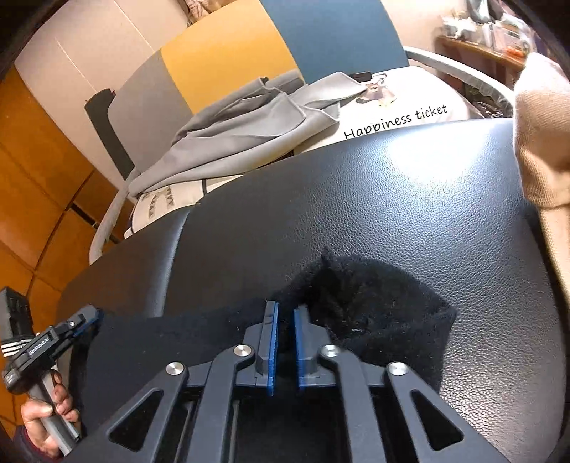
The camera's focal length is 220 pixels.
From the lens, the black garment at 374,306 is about 10.3 cm away.
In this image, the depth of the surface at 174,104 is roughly 57.1 cm.
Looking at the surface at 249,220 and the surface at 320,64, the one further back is the surface at 320,64.
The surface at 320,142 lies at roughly 42.9 cm from the camera.
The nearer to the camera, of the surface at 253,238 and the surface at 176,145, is the surface at 253,238.
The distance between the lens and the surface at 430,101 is 33.6 cm.
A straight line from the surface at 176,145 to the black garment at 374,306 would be 69.3 cm long.
